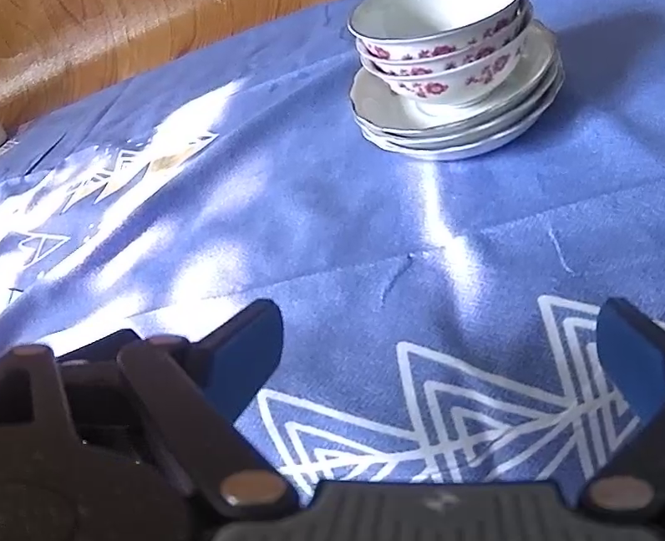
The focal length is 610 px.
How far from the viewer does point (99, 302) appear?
0.34m

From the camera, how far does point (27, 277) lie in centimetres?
41.1

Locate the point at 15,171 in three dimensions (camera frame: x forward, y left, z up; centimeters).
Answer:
(61.0, 34.9, 9.1)

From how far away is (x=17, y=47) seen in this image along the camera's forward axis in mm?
781

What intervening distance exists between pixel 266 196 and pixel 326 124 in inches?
2.81

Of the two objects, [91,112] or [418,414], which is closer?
[418,414]

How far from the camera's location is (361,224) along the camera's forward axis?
0.31m

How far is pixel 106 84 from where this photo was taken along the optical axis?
0.76 meters

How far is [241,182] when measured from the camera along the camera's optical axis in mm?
375

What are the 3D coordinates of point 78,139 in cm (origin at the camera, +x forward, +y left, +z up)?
(59.8, 26.6, 12.4)

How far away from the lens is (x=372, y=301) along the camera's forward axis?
0.882 feet

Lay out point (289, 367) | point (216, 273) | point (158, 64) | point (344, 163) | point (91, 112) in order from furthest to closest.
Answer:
point (158, 64) → point (91, 112) → point (344, 163) → point (216, 273) → point (289, 367)

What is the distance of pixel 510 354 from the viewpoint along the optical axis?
0.23 m

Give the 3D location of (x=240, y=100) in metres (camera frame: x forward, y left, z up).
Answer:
(0.493, 0.078, 0.136)

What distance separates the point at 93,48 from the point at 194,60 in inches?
8.79

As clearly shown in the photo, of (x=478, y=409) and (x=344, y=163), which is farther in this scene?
(x=344, y=163)

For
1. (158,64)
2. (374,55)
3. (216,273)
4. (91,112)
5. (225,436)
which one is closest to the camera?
(225,436)

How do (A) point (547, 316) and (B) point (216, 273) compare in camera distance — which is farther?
(B) point (216, 273)

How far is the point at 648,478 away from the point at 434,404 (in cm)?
17.5

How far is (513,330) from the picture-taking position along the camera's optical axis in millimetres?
232

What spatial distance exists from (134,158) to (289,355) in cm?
28.9

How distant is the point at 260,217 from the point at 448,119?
116 mm

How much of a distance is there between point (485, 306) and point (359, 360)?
0.181 ft
